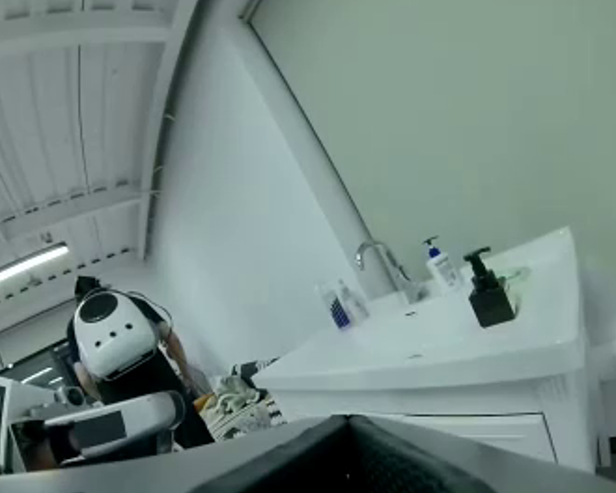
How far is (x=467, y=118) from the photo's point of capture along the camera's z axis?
0.81 meters

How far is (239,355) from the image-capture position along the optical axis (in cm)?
246.8

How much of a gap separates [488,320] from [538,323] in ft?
0.39

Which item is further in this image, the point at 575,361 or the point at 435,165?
the point at 435,165

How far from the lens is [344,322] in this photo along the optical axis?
1092mm

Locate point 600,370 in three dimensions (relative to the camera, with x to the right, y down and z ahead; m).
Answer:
(0.816, 0.333, 0.491)

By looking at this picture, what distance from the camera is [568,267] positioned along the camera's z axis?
402 mm

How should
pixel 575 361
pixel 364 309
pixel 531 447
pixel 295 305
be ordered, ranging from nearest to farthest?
1. pixel 575 361
2. pixel 531 447
3. pixel 364 309
4. pixel 295 305

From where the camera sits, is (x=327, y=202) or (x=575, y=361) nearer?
(x=575, y=361)

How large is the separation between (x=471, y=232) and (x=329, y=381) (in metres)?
0.72

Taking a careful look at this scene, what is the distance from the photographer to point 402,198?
107.3 cm

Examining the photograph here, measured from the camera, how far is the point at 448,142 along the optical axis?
0.88 metres

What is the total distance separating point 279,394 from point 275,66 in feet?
5.01

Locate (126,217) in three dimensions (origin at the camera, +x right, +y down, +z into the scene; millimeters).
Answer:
(-2298, -402, 3367)

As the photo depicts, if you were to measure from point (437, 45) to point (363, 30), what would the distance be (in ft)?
1.08

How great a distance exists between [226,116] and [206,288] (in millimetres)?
1556

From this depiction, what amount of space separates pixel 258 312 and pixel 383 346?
4.544ft

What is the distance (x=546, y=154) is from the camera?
0.66m

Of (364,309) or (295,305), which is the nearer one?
(364,309)

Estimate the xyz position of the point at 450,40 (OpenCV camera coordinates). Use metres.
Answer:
(0.437, -0.697, 0.759)

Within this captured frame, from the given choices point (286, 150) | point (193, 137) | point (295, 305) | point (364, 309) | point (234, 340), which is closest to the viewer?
point (364, 309)

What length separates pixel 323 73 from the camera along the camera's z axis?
46.21 inches

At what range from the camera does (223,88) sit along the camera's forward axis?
1.47 meters
